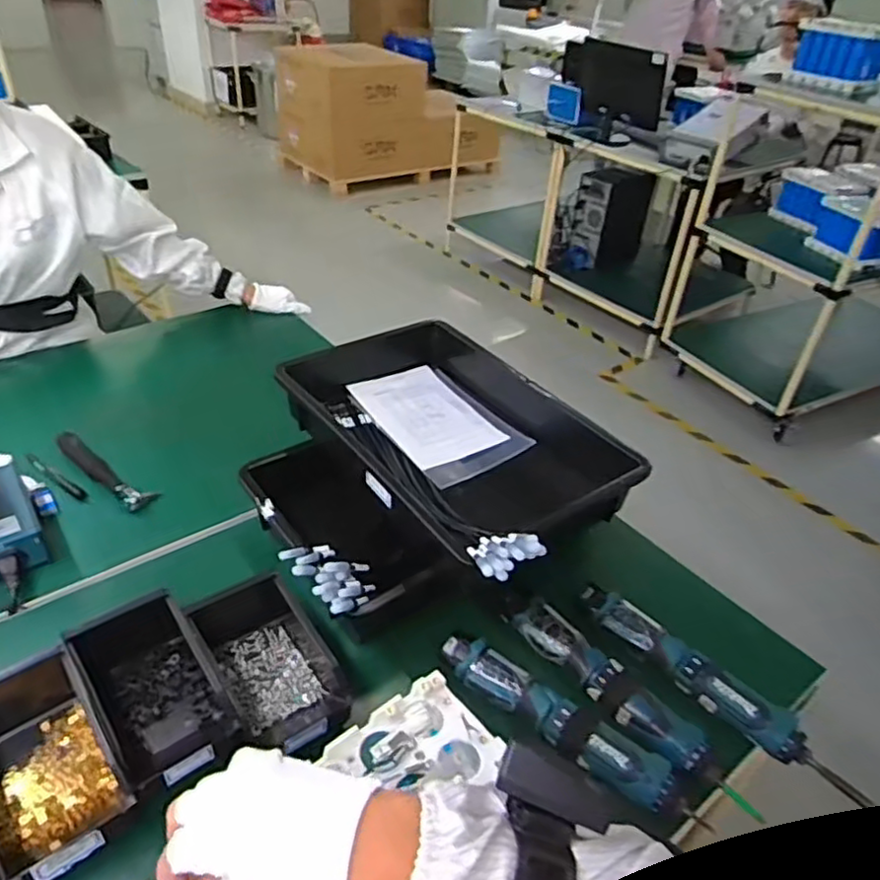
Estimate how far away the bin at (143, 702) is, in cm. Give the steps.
Opposite edges: (147, 596), (222, 760)
Real size across the line of sight ≈ 17.6 cm
Apparent size = √((222 - 147)² + (760 - 596)²) = 180 px
Focal length ≈ 670 px
Distance = focal length · real size / apparent size = 670 · 17.6 / 180 = 65.5 cm
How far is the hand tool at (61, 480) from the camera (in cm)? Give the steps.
Opposite edges: (27, 458), (87, 499)
Real size across the line of sight ≈ 10.2 cm
Apparent size = √((87 - 27)² + (499 - 458)²) = 73 px
Distance = focal length · real size / apparent size = 670 · 10.2 / 73 = 93.6 cm
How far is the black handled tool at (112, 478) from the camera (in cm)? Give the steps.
Opposite edges: (55, 438), (147, 506)
Real size across the line of sight ≈ 16.0 cm
Apparent size = √((147 - 55)² + (506 - 438)²) = 114 px
Distance = focal length · real size / apparent size = 670 · 16.0 / 114 = 94.0 cm
